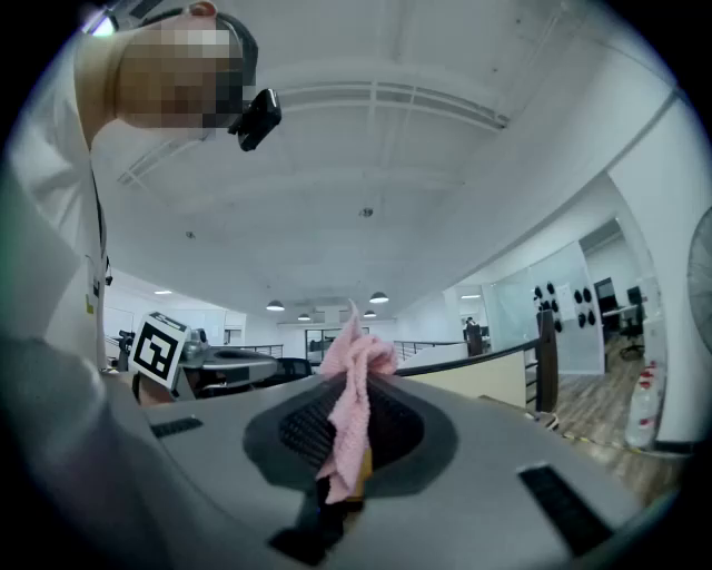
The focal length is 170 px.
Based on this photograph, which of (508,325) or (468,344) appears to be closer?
(468,344)

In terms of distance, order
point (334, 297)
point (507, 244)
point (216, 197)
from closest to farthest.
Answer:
point (507, 244) → point (216, 197) → point (334, 297)

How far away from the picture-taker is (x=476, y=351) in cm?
242.6

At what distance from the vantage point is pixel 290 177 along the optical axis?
7.381 feet

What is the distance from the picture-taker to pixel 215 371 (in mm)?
161

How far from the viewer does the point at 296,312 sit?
688.1 cm

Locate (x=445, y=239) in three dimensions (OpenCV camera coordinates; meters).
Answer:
(1.740, -0.946, 3.036)

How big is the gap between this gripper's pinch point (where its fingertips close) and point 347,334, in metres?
0.024

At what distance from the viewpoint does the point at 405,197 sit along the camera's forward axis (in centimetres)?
278.3

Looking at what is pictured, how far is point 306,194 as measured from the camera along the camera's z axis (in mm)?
2569

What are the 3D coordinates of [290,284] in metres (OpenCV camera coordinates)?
(-2.179, -0.106, 5.276)

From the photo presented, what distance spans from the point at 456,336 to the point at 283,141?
4822mm

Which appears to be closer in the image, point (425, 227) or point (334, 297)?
point (425, 227)

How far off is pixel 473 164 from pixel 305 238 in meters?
3.459

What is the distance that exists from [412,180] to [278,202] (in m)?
2.325

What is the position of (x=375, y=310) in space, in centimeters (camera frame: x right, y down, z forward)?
(75.2, 94.0, 697.3)

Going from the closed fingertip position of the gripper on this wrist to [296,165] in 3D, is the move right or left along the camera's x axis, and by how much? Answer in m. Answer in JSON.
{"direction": "left", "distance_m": 0.897}

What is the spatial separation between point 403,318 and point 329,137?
590.7 centimetres

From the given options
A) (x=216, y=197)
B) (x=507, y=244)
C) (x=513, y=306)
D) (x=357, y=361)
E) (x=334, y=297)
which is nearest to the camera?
(x=357, y=361)

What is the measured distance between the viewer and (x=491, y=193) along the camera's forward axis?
1.768 metres

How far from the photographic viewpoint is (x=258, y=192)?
2350 millimetres

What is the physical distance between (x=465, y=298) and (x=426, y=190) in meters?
3.085

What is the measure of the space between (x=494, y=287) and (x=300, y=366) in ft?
16.332

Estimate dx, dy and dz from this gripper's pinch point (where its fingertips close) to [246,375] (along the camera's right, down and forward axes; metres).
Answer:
(-0.138, 0.062, 0.074)

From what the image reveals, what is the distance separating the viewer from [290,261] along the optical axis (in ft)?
13.712

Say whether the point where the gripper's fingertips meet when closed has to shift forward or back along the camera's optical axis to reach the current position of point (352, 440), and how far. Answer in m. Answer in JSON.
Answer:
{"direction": "back", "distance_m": 0.024}
